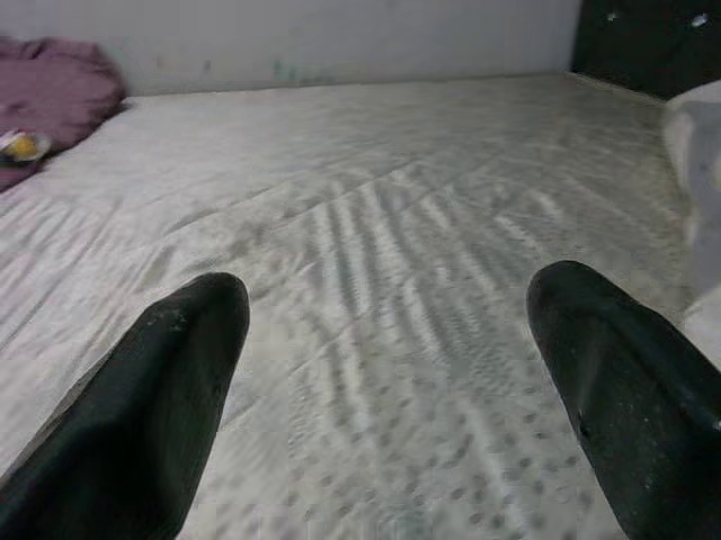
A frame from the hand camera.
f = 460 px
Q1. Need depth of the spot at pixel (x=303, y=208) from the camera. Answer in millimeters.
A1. around 589 mm

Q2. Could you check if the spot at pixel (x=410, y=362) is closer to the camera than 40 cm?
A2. yes

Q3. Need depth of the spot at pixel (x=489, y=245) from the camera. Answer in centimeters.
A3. around 49.6 cm

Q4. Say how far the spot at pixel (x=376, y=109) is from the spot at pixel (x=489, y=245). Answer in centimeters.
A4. around 63.4 cm

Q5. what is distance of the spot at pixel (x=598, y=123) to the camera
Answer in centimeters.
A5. around 89.2 cm

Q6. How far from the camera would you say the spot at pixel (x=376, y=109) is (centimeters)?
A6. around 102.4 cm

